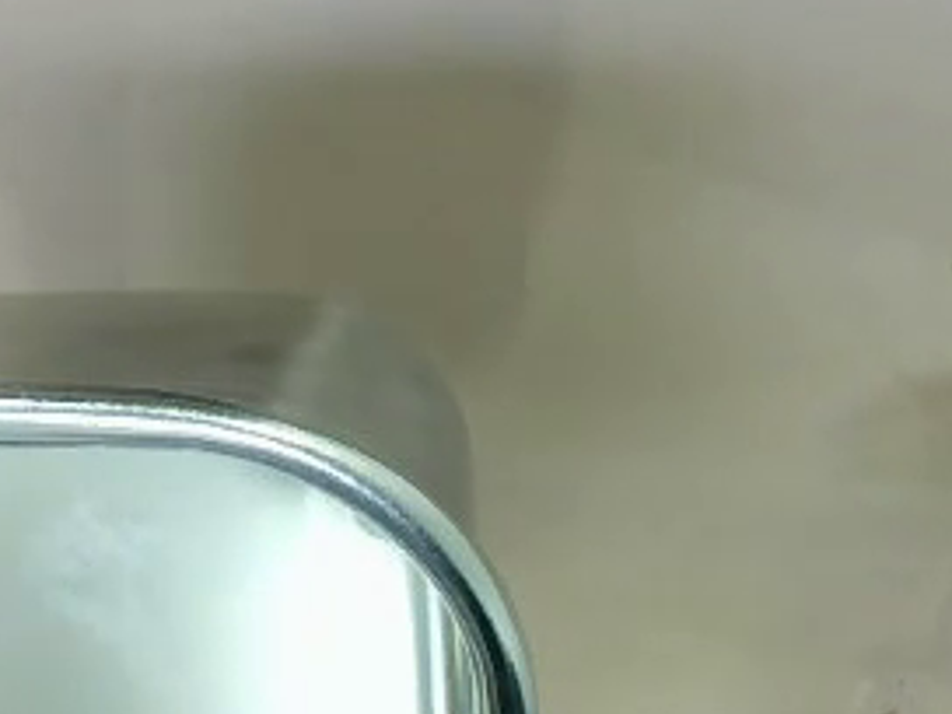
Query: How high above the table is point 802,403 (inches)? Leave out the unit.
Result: 0.0
